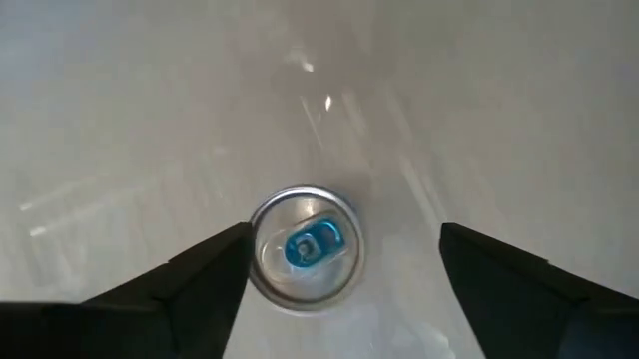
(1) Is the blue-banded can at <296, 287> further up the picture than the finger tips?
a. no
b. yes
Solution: a.
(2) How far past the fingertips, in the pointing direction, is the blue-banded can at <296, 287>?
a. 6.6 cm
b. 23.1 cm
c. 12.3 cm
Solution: c.
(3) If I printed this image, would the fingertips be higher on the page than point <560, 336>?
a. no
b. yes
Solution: b.
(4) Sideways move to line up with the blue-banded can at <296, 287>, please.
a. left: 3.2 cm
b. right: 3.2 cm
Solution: a.
